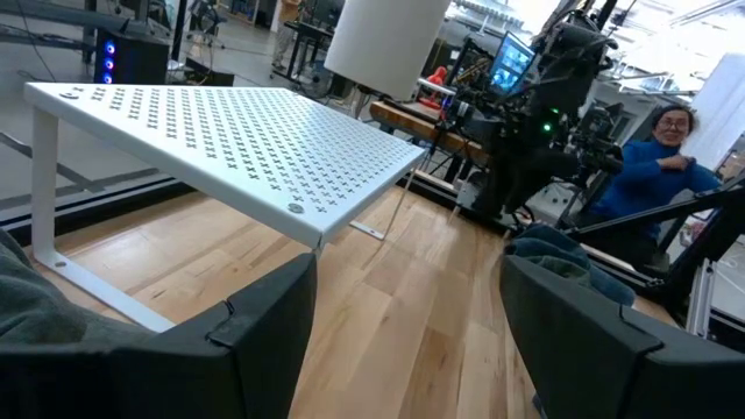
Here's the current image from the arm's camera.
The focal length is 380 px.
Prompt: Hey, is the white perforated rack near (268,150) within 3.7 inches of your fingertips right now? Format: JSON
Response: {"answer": false}

